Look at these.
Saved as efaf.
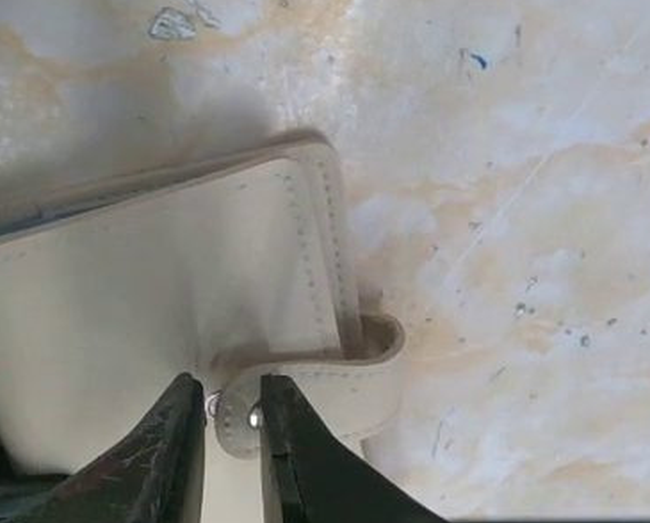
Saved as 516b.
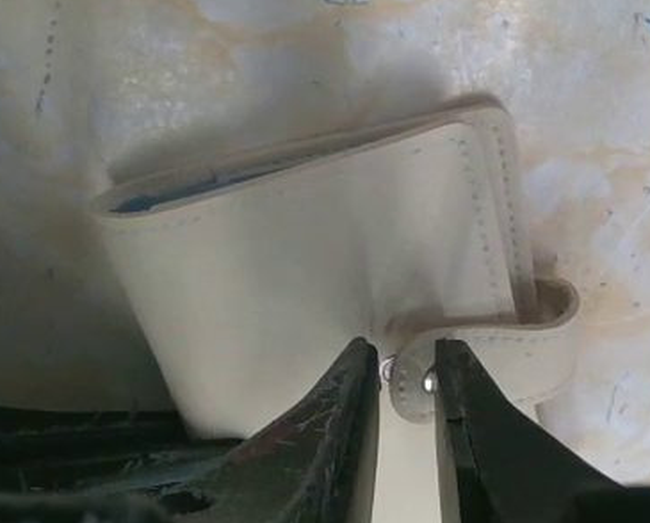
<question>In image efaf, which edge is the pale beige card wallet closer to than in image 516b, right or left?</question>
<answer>Left</answer>
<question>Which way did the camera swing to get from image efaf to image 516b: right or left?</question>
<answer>Left</answer>
